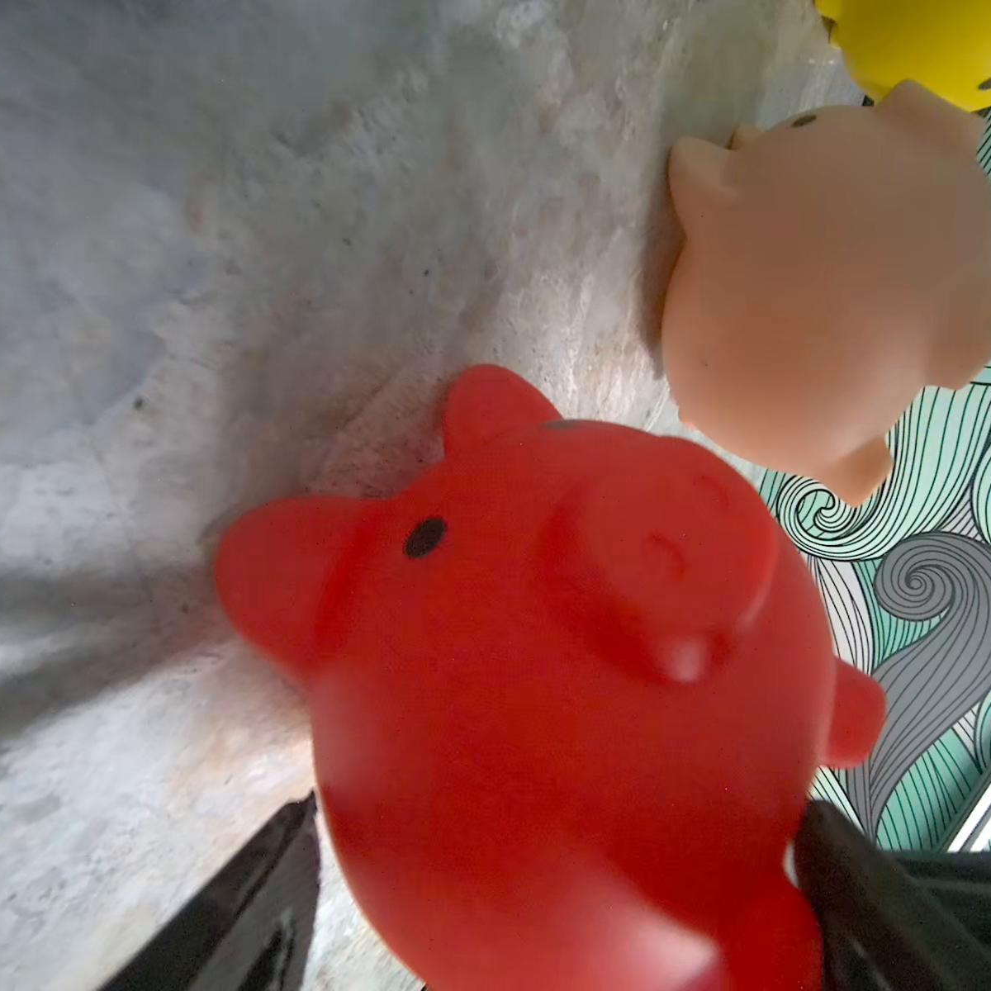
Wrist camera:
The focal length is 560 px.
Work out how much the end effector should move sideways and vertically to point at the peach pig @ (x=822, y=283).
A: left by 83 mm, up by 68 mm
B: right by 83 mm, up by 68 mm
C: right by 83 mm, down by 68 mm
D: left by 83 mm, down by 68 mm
B
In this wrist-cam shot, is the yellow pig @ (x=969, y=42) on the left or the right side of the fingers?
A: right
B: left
A
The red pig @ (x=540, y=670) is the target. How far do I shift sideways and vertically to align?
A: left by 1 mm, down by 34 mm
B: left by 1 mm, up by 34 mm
B
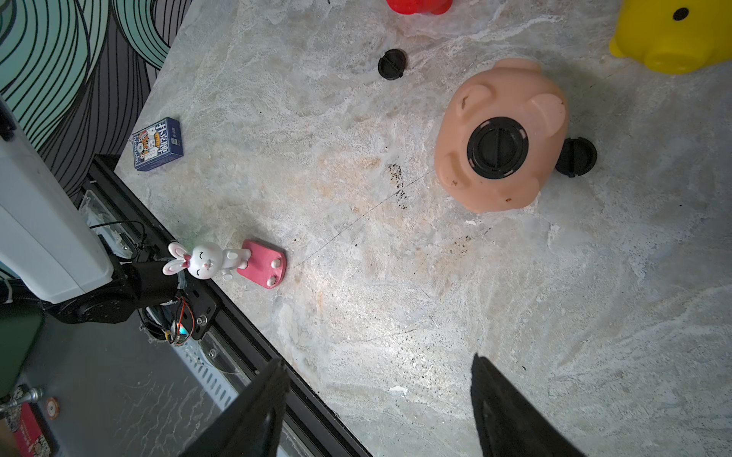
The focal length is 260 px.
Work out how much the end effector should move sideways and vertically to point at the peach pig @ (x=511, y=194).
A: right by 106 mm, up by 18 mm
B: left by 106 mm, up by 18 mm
A
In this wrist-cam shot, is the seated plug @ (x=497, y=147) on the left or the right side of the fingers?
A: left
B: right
B
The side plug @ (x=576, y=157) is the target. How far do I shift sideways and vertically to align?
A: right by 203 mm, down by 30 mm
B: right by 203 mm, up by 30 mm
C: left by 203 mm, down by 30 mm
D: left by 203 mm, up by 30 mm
B
